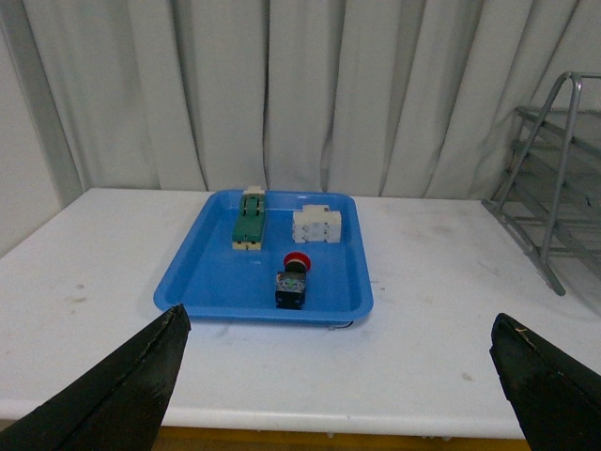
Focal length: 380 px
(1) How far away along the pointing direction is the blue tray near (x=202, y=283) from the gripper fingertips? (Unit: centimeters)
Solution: 33.2
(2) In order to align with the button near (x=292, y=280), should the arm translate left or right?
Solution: left
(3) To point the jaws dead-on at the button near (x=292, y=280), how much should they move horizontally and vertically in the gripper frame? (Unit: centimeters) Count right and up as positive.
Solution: (-1.8, -21.7)
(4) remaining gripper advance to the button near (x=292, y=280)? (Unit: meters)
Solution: 0.297
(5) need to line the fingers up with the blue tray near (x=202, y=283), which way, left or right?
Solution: left
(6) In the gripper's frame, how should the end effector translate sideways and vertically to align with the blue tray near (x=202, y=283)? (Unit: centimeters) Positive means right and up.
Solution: (-14.3, -24.9)
